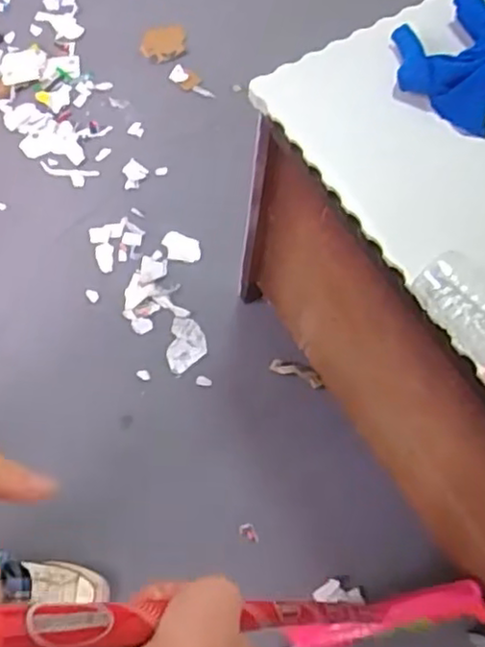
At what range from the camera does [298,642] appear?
3.884ft

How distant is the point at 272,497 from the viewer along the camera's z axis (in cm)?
127.8

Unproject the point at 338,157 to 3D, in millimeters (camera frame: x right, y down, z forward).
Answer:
(125, -218, 882)

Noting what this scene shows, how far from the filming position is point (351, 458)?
1.282 meters

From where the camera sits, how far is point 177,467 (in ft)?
4.290

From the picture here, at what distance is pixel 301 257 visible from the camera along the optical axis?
1.078 m

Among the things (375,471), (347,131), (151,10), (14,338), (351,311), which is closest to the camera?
(347,131)

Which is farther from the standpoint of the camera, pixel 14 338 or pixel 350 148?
pixel 14 338

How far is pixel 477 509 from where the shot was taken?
987mm

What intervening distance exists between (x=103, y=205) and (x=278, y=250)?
55.1 centimetres

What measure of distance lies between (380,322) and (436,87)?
0.307 m

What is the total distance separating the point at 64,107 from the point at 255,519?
105.6cm

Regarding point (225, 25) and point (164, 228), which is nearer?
point (164, 228)

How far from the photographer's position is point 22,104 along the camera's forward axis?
1.588 m

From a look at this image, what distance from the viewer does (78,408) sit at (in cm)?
134.1

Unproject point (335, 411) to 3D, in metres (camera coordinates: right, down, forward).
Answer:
(0.179, 0.169, 1.354)

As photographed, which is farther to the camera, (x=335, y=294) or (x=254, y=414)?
(x=254, y=414)

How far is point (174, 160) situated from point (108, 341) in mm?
487

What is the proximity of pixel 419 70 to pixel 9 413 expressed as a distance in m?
0.974

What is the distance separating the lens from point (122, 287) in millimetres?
1449

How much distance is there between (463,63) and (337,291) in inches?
13.86

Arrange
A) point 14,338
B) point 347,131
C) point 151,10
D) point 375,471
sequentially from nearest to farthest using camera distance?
1. point 347,131
2. point 375,471
3. point 14,338
4. point 151,10

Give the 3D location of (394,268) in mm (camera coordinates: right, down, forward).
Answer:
(171, -64, 780)
